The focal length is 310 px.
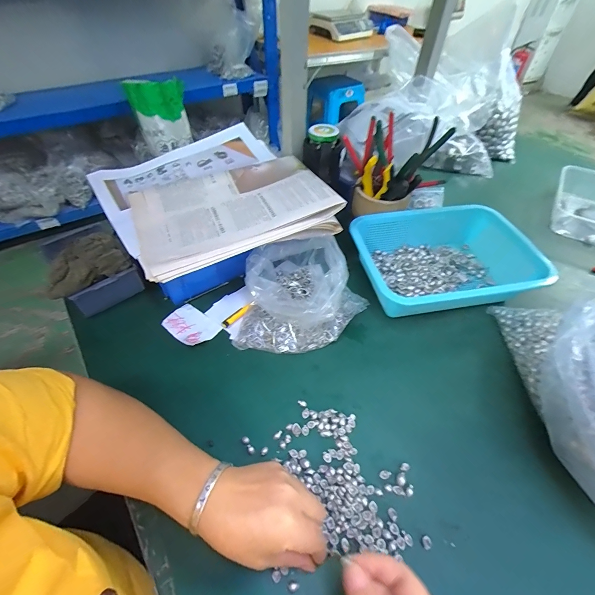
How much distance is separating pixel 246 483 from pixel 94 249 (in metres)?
0.377

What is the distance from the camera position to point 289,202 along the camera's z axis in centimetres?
45.1

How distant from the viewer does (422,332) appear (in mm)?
462

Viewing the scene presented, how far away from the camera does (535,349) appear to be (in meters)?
0.386

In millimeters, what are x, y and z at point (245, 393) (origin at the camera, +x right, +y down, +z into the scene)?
(-65, 119, 384)

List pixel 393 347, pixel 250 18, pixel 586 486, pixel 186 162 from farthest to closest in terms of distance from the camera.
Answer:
pixel 250 18
pixel 186 162
pixel 393 347
pixel 586 486

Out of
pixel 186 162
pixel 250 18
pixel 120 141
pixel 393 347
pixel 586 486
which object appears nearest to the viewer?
pixel 586 486

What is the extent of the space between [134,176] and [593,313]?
2.160ft

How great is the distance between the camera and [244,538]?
24.3cm

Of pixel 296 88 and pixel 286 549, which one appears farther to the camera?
pixel 296 88

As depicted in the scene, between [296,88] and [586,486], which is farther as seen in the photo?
[296,88]

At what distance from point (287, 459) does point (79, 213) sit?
7.660 ft

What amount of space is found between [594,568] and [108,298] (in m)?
0.634

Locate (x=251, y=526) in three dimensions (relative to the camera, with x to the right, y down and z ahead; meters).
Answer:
(-0.036, 0.181, 0.243)

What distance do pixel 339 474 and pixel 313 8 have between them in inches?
85.42

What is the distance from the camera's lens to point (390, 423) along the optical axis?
1.233ft

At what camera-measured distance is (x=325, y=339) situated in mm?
431

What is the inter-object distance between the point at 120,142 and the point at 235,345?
8.230ft

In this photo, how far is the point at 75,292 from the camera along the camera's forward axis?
0.418 metres

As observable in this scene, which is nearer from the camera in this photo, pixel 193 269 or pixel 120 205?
pixel 193 269

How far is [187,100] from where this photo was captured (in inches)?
68.16

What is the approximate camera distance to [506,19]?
2.105 feet

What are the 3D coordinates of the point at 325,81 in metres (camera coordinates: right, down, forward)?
(0.190, -1.450, 2.078)
